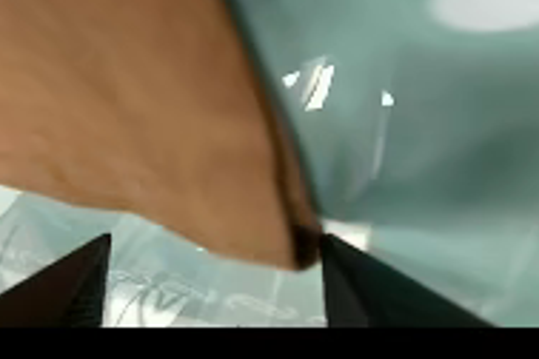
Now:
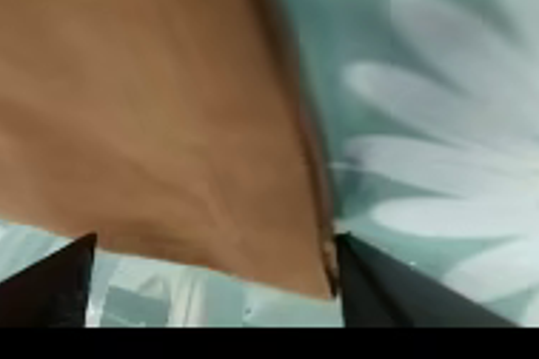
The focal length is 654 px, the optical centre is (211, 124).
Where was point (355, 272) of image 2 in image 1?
on the gripper
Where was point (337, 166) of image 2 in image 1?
moved
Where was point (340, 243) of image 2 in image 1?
on the gripper
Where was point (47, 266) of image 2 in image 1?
on the gripper
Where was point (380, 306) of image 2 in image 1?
on the gripper
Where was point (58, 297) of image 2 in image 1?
on the gripper
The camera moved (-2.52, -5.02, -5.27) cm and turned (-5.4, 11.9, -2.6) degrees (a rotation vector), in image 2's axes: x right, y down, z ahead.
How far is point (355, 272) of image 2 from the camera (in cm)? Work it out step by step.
In image 1: it moves with the camera, so can't triangulate
Depth ≈ 17.8 cm
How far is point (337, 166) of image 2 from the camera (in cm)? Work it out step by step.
In image 1: it moved, so can't triangulate
Depth ≈ 16.6 cm
